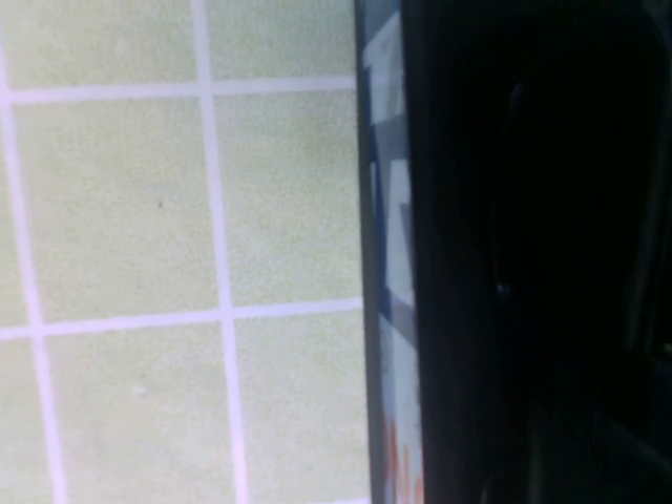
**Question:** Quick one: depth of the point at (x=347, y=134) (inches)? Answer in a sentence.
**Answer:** The photo places the point at (x=347, y=134) at a depth of 5.3 inches.

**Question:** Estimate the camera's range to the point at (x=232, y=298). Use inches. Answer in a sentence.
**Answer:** The point at (x=232, y=298) has a depth from the camera of 5.4 inches.

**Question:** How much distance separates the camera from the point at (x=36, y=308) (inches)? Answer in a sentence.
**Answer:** In camera coordinates, the point at (x=36, y=308) has a depth of 5.2 inches.

